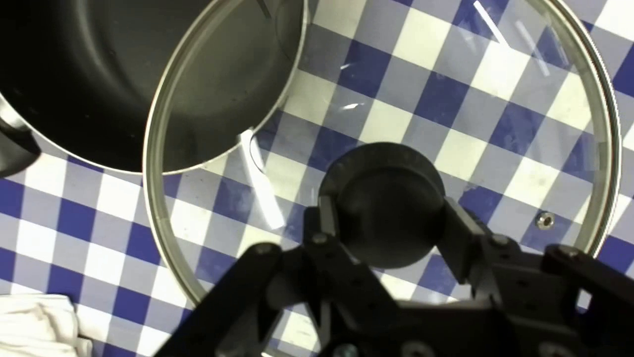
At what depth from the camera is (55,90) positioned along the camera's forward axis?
0.326m

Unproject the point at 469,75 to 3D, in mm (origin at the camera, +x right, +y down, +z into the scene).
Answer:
(146, -100, 348)

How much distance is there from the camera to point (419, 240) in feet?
0.502

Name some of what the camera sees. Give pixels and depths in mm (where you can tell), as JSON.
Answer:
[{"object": "clear lid", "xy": [406, 103]}, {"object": "pot", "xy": [89, 89], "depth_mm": 350}]

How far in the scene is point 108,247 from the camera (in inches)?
16.40

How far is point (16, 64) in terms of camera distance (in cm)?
30.0

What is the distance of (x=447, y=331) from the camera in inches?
3.47

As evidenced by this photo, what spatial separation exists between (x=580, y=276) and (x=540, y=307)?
31 mm

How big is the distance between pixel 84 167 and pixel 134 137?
9.0 cm

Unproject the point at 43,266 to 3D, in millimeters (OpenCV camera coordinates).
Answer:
(-321, 102, 427)

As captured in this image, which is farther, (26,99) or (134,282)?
(134,282)

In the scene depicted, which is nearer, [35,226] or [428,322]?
[428,322]

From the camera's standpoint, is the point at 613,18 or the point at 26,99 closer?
the point at 26,99

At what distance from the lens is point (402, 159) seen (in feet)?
0.522

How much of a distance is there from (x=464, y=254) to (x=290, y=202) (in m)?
0.272

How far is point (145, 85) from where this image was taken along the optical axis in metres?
0.359

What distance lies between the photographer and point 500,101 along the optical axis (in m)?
0.354

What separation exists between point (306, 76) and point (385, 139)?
0.101 meters
